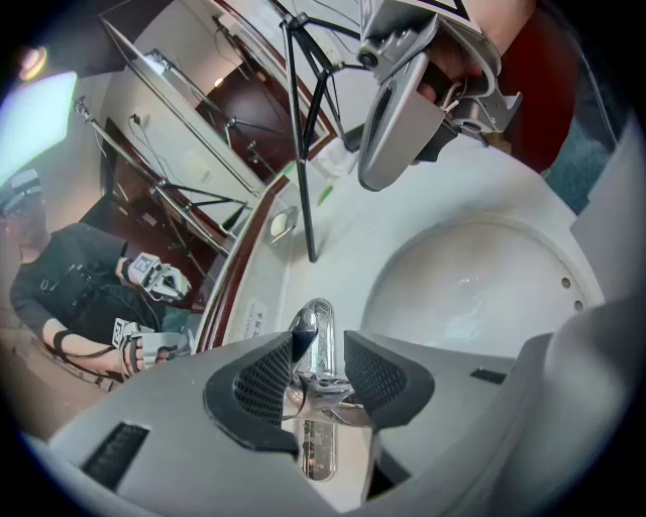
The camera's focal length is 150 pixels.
foreground pick, the spot at x=252, y=315 vs the spot at x=224, y=174: spot at x=252, y=315
foreground pick, the spot at x=323, y=134 vs the spot at x=302, y=297: spot at x=302, y=297
foreground pick, the spot at x=449, y=303 vs the spot at x=275, y=320: spot at x=449, y=303
the spot at x=302, y=297 to the spot at x=252, y=315 straight line (inches): 4
real distance the spot at x=275, y=320 to the spot at x=298, y=283 (inches): 3
depth at the spot at x=298, y=283 (inches): 12
